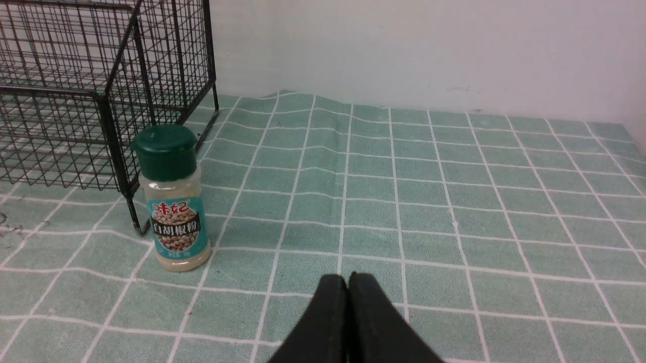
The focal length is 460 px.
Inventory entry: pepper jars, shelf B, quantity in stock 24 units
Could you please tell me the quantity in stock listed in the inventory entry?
The inventory entry lists 24 units in stock.

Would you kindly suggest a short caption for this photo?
Jar beside a wire basket on a table

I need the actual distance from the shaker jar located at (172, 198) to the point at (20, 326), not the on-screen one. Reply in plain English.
The distance is about 0.125 meters.

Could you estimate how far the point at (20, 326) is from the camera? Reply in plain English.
Looks like 0.292 meters.

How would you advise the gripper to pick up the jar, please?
Grip its sides gently, keeping it upright

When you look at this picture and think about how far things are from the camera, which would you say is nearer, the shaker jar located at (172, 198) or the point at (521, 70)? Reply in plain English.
It's the shaker jar located at (172, 198).

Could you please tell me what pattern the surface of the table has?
A grid of pale lines

